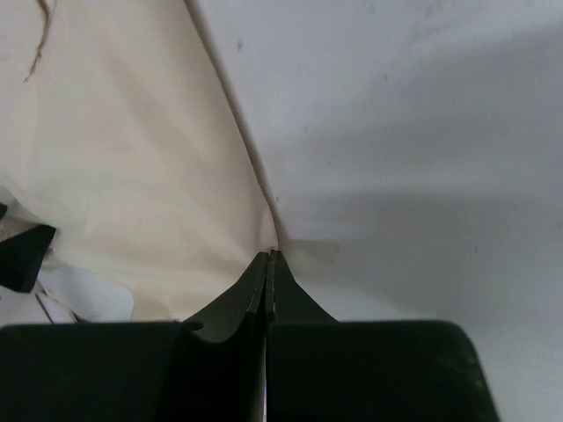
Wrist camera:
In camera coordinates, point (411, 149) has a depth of 10.7 centimetres.
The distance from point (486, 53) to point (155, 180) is 16.2 centimetres.
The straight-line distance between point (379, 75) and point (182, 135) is 9.4 centimetres.
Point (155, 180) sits 19.2 centimetres from the camera.
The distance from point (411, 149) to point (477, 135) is 1.9 centimetres.
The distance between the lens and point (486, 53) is 8.6 centimetres.
